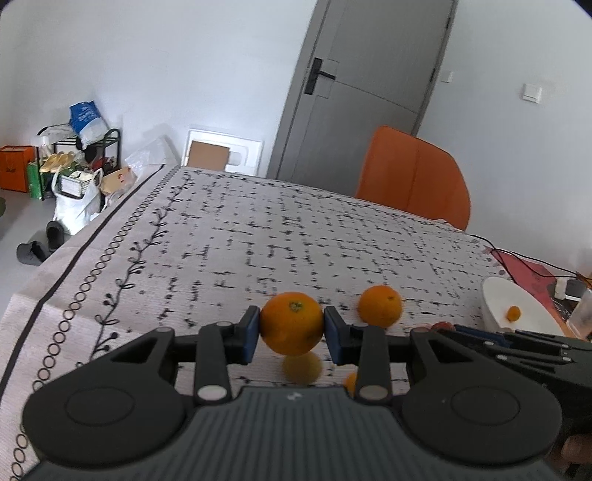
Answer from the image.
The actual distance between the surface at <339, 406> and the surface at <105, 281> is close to 0.219 m.
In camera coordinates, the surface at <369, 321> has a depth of 0.237 m.
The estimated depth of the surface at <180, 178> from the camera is 0.397 m.
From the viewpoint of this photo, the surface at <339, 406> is 0.055 m away.
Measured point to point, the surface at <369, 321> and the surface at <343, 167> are 1.596 m apart.
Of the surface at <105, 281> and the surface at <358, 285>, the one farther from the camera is the surface at <358, 285>.
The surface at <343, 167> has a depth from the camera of 1.703 m.
